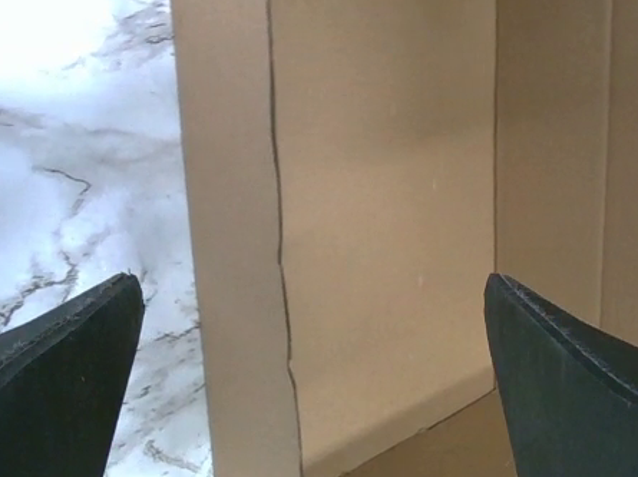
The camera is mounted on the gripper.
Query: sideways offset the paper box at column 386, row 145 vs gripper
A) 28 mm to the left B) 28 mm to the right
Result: B)
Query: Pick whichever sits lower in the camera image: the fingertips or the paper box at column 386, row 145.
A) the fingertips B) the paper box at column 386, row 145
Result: A)
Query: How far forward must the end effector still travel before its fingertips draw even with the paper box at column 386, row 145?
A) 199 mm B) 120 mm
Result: B)
